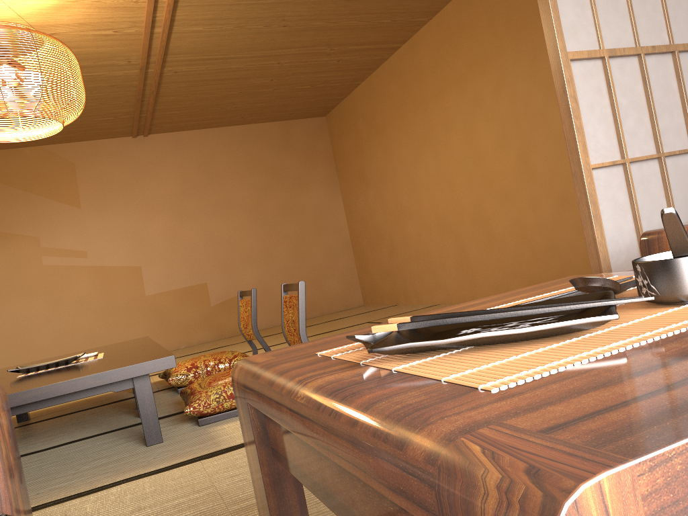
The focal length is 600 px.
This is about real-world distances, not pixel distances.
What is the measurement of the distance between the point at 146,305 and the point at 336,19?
12.5 feet

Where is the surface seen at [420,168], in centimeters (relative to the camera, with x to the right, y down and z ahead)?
(74, -98, 577)

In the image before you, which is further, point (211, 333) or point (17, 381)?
point (211, 333)

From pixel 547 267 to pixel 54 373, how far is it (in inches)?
130

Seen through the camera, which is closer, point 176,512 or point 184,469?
point 176,512

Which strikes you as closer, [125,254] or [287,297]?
[287,297]

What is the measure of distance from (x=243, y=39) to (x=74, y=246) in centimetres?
321

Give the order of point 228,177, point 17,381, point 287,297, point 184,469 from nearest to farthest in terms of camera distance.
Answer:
point 184,469, point 17,381, point 287,297, point 228,177

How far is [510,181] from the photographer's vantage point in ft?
15.1

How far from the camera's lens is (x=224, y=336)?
23.2ft

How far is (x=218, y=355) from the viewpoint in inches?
153

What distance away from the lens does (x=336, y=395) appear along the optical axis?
1.30 feet

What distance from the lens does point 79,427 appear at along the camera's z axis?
127 inches

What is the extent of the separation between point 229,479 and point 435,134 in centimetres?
421

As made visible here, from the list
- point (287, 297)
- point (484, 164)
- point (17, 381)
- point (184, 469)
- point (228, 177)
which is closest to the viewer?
point (184, 469)

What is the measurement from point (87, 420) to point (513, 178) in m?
3.37

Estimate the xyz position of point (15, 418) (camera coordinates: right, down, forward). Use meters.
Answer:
(-2.25, 1.01, 4.07)

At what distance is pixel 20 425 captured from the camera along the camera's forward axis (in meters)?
3.71

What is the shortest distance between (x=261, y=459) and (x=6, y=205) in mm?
6744

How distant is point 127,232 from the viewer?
6.74 m

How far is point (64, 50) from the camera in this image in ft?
11.3

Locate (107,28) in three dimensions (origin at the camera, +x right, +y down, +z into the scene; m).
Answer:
(-1.63, -1.67, 4.11)

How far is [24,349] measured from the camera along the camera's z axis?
629cm
